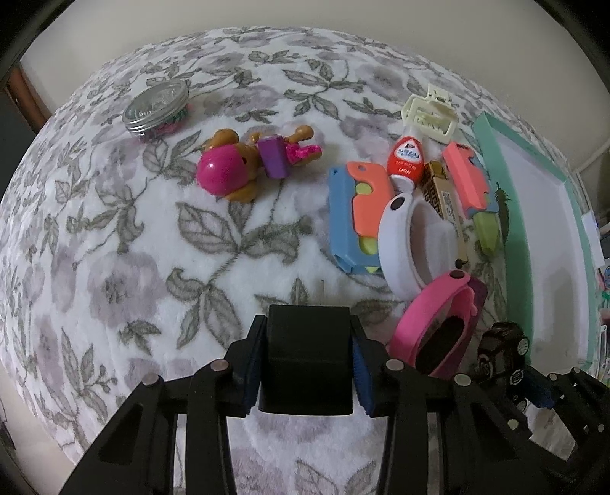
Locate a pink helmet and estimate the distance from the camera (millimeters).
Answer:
(236, 167), 123 millimeters

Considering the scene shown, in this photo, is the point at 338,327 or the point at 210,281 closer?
the point at 338,327

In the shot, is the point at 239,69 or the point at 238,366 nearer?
the point at 238,366

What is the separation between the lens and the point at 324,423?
0.369ft

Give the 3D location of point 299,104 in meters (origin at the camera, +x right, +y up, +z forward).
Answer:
(-0.005, 0.146, 0.182)

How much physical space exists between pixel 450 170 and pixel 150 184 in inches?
9.88

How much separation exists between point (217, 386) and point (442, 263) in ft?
0.414

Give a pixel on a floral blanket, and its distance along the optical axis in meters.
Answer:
(114, 247), 0.134 meters

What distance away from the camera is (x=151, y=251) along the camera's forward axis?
0.135 metres

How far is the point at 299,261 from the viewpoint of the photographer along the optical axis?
0.140 m

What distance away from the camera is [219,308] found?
12.9cm

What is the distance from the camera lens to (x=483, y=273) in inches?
5.73

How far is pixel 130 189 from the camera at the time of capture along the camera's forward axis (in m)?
0.148

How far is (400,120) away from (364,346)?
0.690ft

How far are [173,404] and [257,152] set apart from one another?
13.8 cm

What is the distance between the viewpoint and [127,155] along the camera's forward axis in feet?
0.517

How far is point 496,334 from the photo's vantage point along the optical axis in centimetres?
10.5

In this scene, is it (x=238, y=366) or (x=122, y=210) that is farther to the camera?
(x=122, y=210)

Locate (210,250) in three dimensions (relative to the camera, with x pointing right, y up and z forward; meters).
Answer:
(-0.059, 0.007, 0.138)
